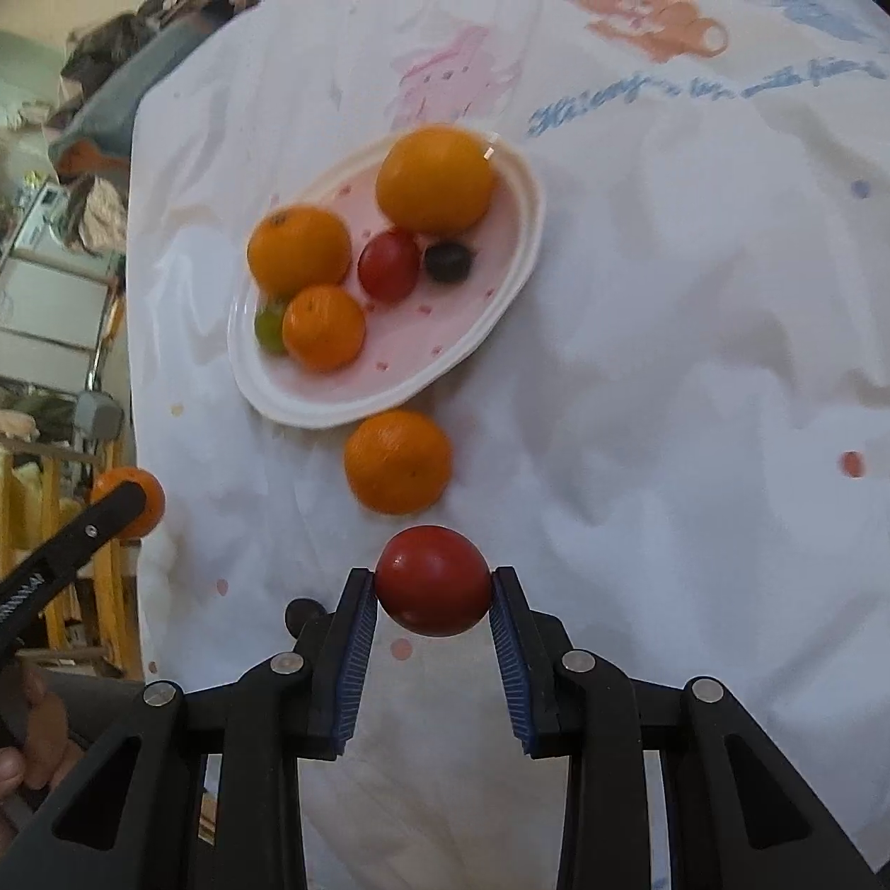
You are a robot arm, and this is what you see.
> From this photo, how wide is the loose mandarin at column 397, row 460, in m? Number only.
0.04
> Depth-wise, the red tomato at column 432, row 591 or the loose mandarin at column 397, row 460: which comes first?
red tomato
